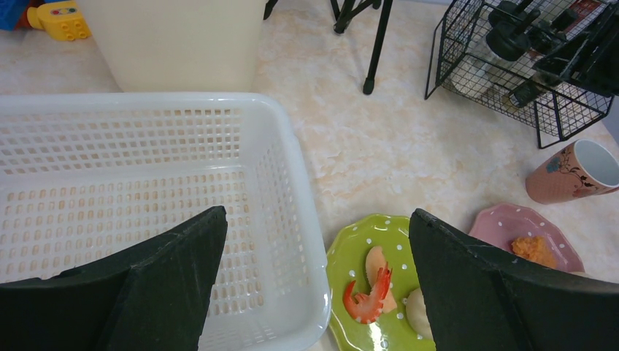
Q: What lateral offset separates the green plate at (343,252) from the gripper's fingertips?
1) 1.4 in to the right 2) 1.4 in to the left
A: 1
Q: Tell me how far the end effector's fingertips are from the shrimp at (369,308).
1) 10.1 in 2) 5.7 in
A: 1
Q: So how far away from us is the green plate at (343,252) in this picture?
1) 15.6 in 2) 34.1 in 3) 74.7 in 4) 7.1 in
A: 1
